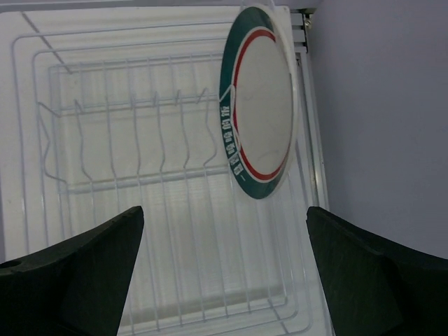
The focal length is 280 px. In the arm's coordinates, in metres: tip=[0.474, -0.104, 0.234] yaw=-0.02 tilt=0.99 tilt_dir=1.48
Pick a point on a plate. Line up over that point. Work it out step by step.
Plate: pixel (259, 160)
Spot straight below the gripper: (206, 211)
Error right in the image ≈ 0.053 m
Error up in the image ≈ 0.054 m
Image right, in the arm's axes = (cos(yaw), sin(yaw)) = (cos(-0.02), sin(-0.02)) = (1.000, -0.020)
Image up, in the arm's axes = (-sin(yaw), cos(yaw)) = (0.020, 1.000)
Move = error right · image right + error up · image up = 0.053 · (1.000, -0.020) + 0.054 · (0.020, 1.000) = (0.054, 0.053) m
Target = tip + move = (0.474, -0.104) + (0.054, 0.053) = (0.528, -0.051) m
Distance to move = √(0.054² + 0.053²) = 0.076 m
Lined up before the move (within 0.02 m)? 0.076 ≥ 0.02, so no
